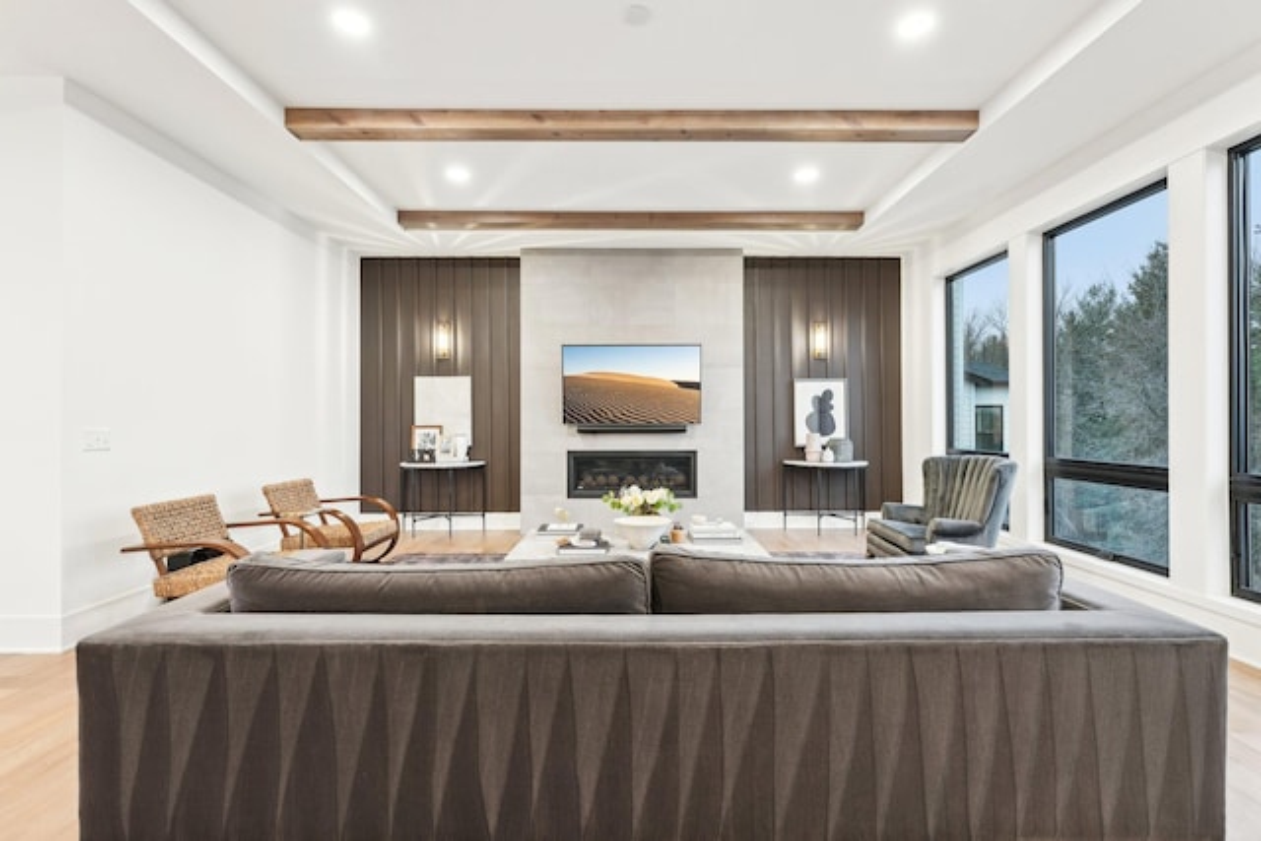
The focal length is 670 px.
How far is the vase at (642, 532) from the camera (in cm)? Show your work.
Opposite edges: (613, 529), (671, 529)
True size: about 32.3 cm
Size in the image = 671 - 613 = 58 px
Distance = focal length * true size / size in the image = 670 * 32.3 / 58 = 373.1 cm
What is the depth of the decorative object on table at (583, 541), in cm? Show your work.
Opposite edges: (556, 543), (609, 541)
True size: about 31.1 cm
Size in the image = sqrt((609 - 556)^2 + (543 - 541)^2) = 53 px
Distance = focal length * true size / size in the image = 670 * 31.1 / 53 = 393.2 cm
